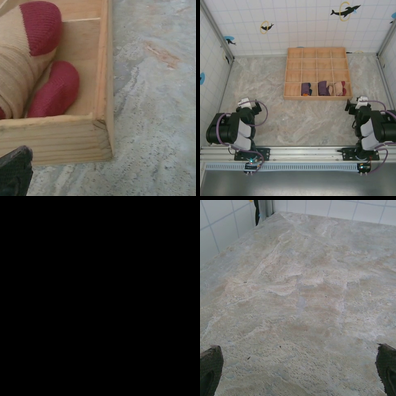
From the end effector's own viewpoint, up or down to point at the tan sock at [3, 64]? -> up
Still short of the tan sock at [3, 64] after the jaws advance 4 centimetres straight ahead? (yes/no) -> yes
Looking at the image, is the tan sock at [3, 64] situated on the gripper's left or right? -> left
